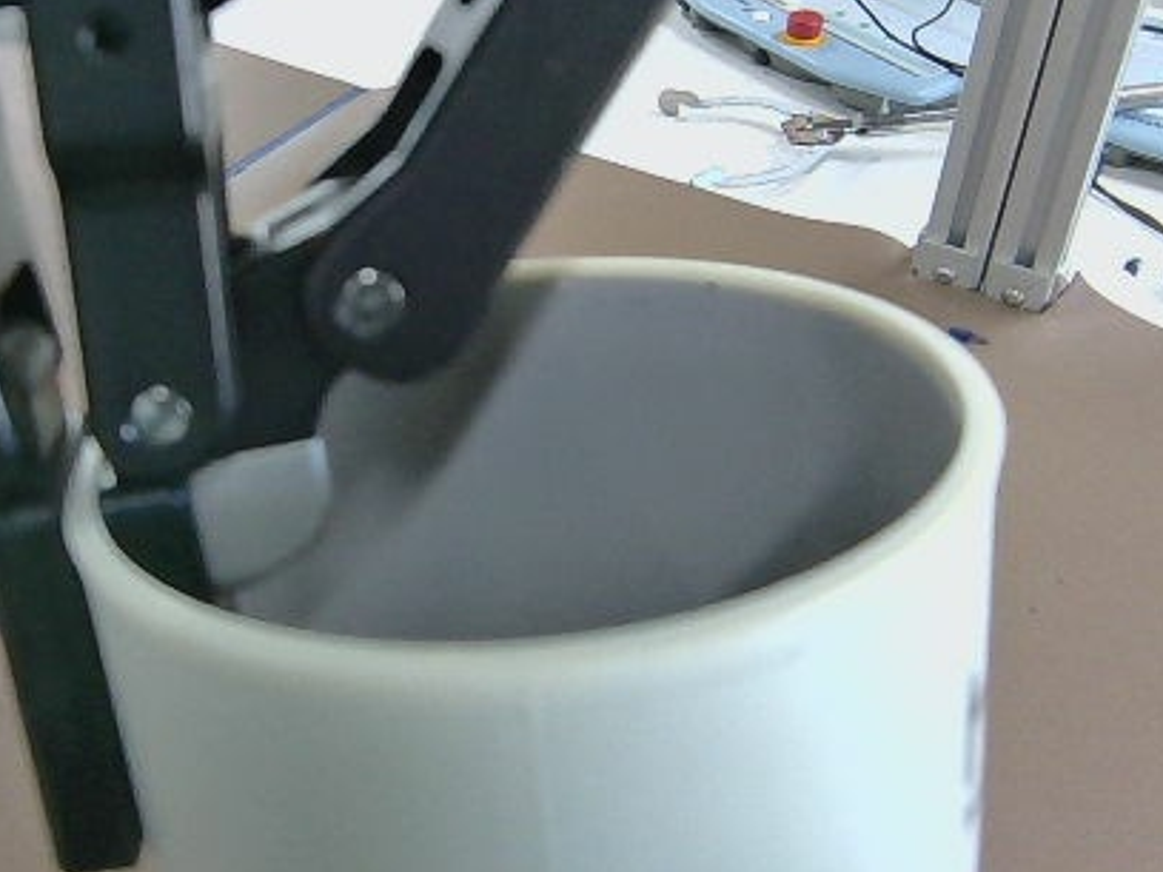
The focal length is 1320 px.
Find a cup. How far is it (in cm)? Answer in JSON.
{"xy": [608, 685], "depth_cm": 8.8}
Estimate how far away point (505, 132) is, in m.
0.110
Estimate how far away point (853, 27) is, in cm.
108.0
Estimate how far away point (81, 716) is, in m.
0.123
